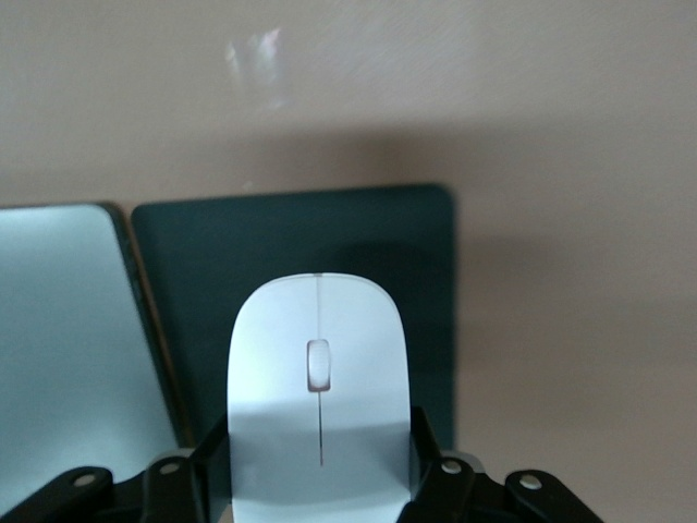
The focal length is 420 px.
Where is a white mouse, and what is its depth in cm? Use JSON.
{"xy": [318, 378], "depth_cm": 13.8}
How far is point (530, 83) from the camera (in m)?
0.179
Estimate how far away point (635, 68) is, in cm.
17.4
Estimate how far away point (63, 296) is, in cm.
22.5
